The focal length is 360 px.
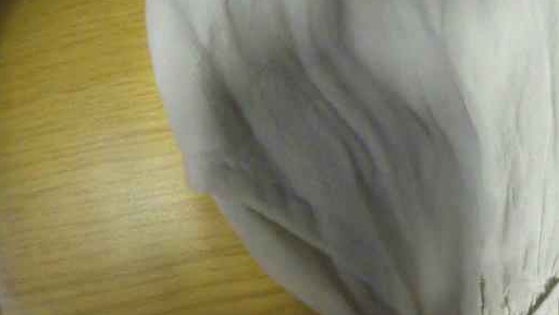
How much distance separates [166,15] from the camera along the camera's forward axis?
11.2cm

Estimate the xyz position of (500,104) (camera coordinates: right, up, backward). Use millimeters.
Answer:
(91, 29, -126)

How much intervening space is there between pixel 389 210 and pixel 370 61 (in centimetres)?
6.1

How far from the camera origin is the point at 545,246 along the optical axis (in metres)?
0.122

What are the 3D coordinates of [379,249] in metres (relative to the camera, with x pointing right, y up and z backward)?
(0.034, -0.036, -0.114)

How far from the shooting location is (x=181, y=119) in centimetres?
11.4

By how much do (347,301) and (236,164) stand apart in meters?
0.065

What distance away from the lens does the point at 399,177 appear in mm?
117

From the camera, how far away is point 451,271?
0.378ft

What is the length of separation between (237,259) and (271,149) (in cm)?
4.4

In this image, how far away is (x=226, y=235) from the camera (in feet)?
0.386

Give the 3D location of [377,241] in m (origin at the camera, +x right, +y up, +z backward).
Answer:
(0.034, -0.033, -0.114)

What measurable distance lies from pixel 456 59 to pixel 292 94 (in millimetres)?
69

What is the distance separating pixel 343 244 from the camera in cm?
11.2

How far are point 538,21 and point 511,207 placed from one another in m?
0.115

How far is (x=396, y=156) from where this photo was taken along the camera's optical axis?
0.117 m

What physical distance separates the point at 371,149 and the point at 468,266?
0.067 meters

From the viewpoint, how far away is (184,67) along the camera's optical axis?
11.4 cm
